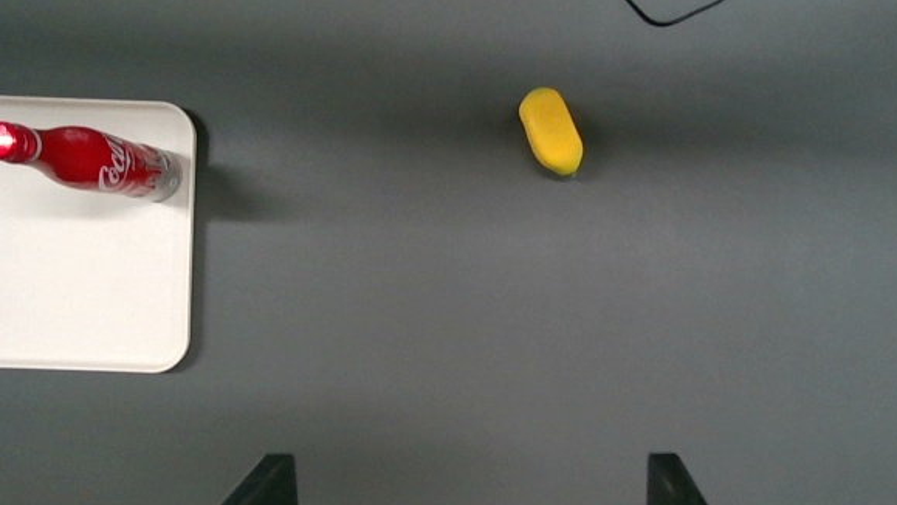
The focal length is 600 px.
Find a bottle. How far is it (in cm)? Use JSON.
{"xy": [78, 157], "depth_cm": 46.1}
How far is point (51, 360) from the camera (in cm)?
58.9
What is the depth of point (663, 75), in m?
0.60
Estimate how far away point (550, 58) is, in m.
0.60
